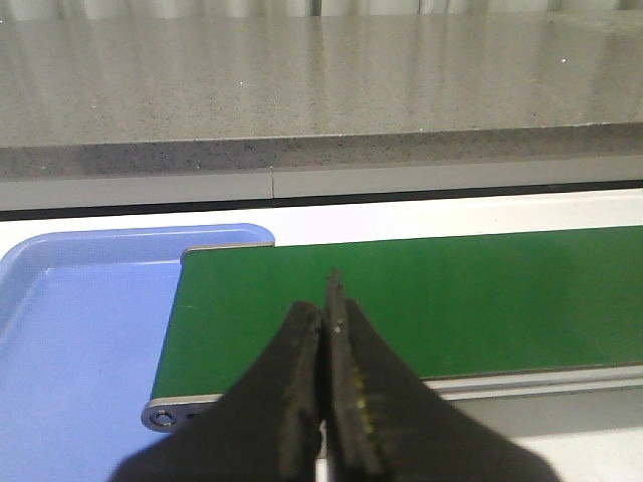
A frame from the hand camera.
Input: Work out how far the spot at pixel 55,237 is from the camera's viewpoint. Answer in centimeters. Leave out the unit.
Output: 50.7
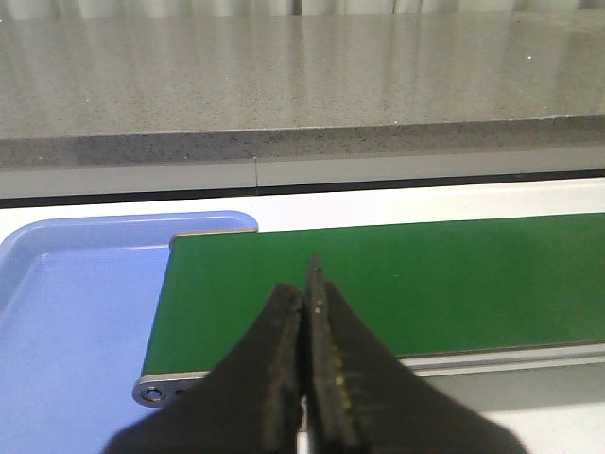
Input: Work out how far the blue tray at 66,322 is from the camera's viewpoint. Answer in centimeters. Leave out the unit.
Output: 42.7
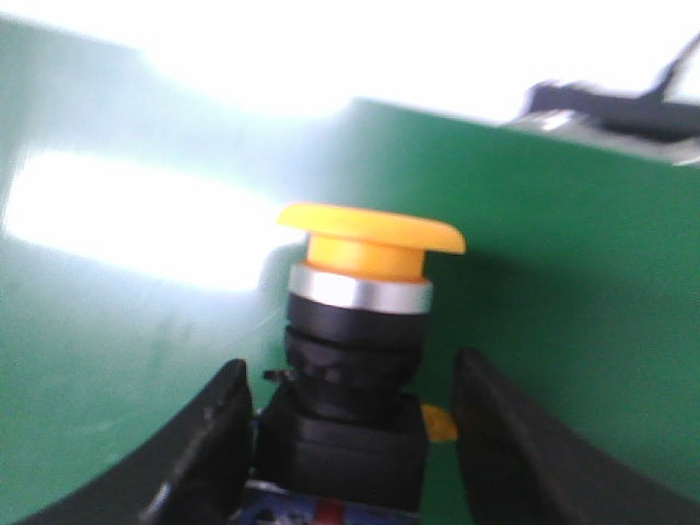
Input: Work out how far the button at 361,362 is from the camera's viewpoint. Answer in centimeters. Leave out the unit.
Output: 9.9
